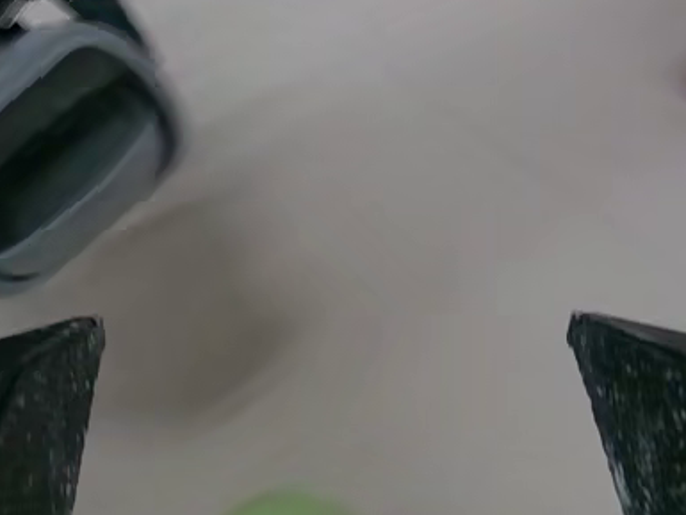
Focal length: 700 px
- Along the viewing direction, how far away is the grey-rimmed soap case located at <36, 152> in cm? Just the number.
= 17.2
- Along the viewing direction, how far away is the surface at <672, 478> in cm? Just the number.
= 8.1
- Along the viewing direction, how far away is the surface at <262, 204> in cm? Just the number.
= 27.9
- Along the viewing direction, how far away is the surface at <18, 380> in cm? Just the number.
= 6.9
